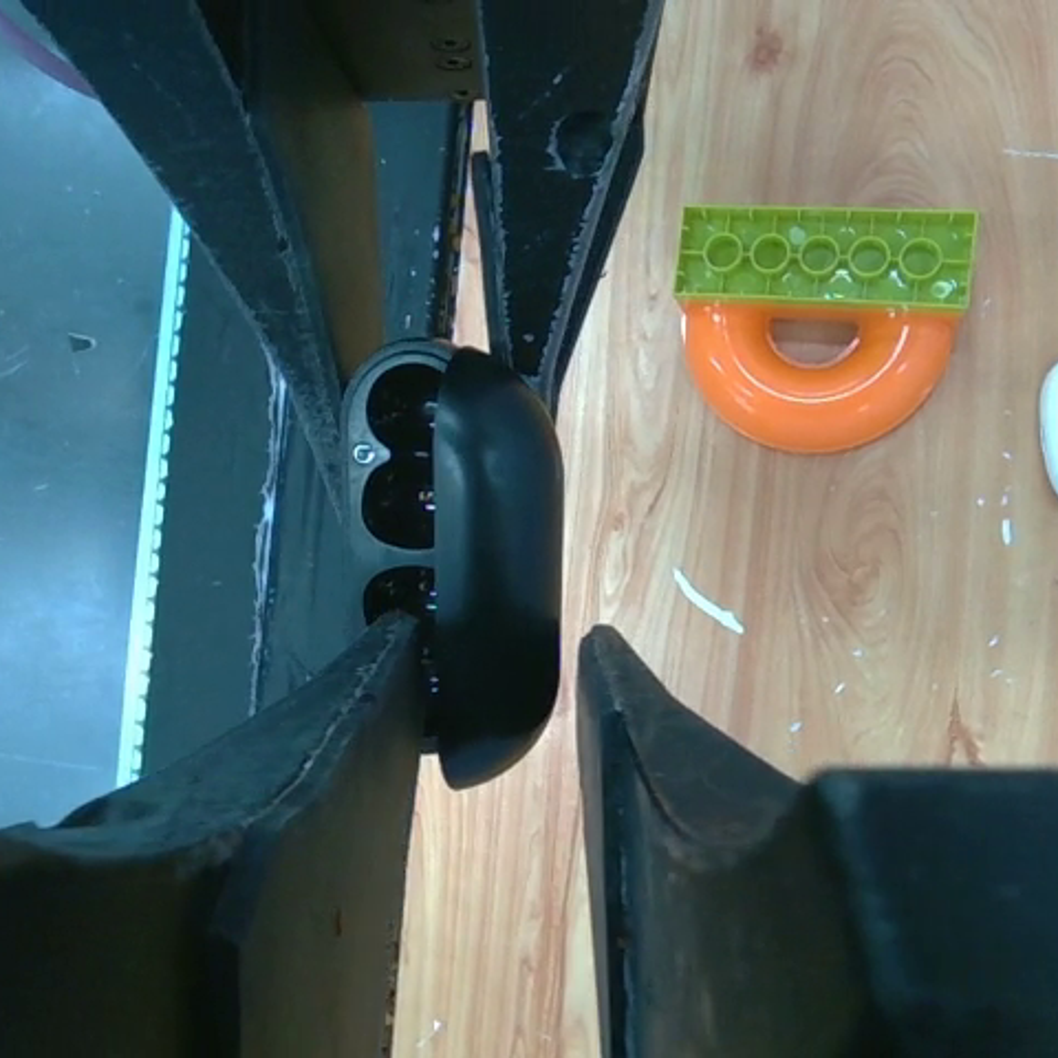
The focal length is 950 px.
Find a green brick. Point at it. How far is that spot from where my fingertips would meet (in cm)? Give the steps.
Where the fingertips would meet: at (496, 638), depth: about 14.9 cm
Green brick: at (781, 254), depth: about 32.5 cm
Forward = object depth - fingertip depth = 32.5 - 14.9 = 17.6 cm
Right of the fingertips: about 9.1 cm
Down from the fingertips: about -11.1 cm
Total distance = sqrt(forward^2 + right^2 + down^2) = sqrt(17.6^2 + 9.1^2 + (-11.1)^2) = 22.7 cm
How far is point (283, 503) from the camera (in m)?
0.40
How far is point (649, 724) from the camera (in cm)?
9.9
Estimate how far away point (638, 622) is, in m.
0.36
